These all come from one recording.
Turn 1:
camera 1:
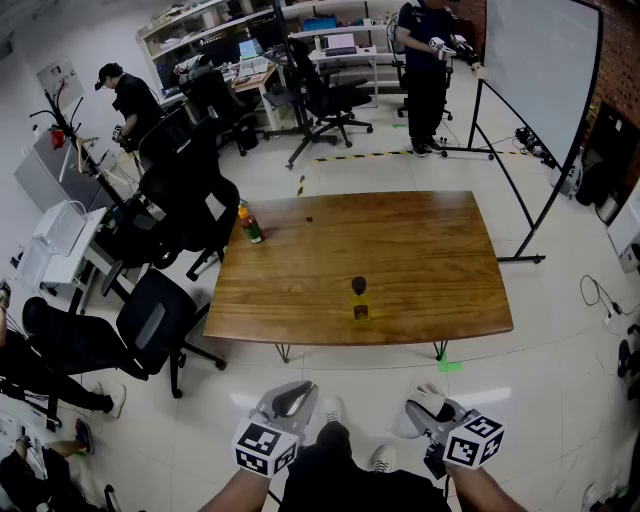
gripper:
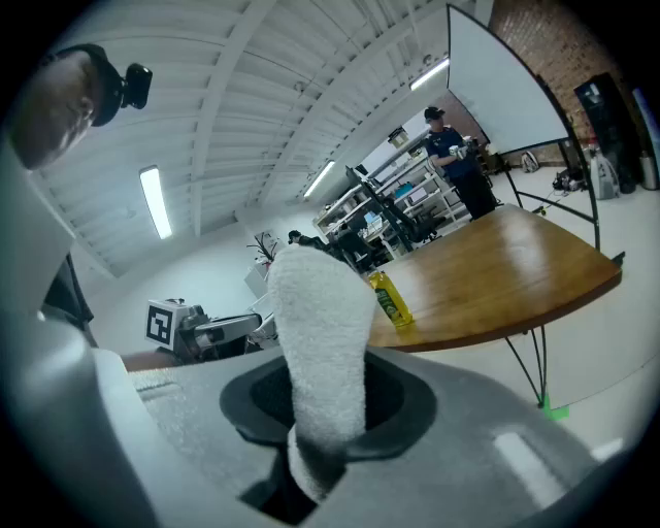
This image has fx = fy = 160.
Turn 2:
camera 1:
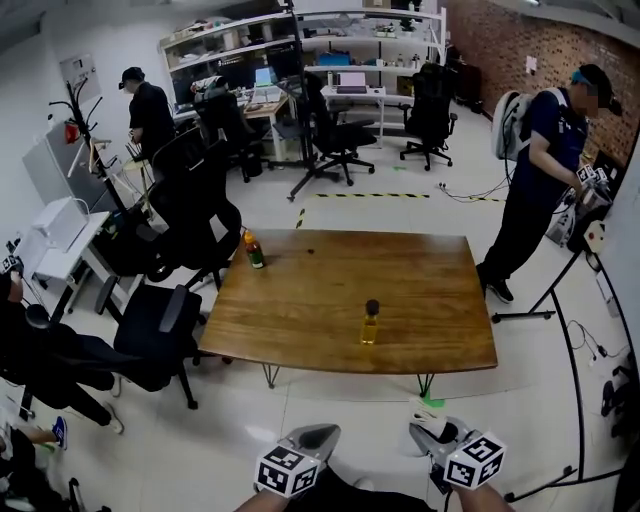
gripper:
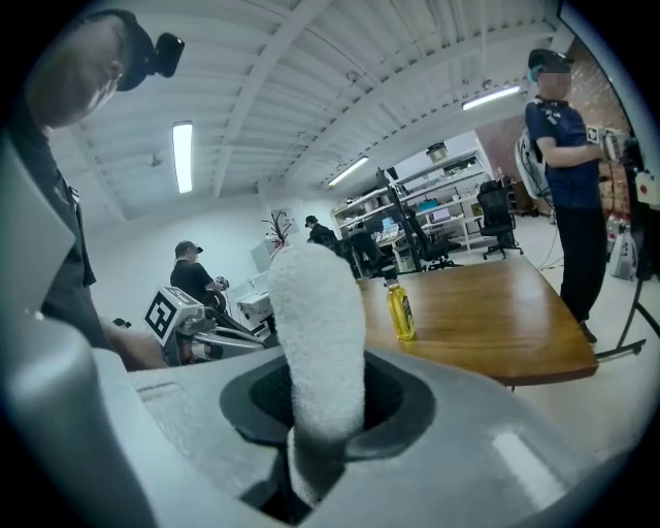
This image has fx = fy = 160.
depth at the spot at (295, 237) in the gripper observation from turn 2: 3.16 meters
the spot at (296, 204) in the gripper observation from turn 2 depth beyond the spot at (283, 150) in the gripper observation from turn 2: 1.18 meters
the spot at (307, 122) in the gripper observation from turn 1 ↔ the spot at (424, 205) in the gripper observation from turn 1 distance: 2.65 meters
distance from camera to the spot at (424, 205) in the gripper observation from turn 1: 2.85 meters
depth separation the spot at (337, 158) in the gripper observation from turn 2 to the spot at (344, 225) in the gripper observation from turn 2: 1.07 meters
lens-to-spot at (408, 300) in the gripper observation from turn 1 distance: 0.46 meters
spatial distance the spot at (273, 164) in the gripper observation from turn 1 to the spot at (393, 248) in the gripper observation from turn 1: 2.69 meters
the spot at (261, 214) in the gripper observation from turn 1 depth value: 3.20 meters
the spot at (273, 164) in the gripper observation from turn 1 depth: 2.44 meters
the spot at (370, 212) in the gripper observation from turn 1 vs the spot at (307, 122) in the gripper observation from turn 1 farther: the spot at (370, 212) in the gripper observation from turn 1
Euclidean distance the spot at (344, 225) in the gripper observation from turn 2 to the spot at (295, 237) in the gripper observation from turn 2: 1.47 meters
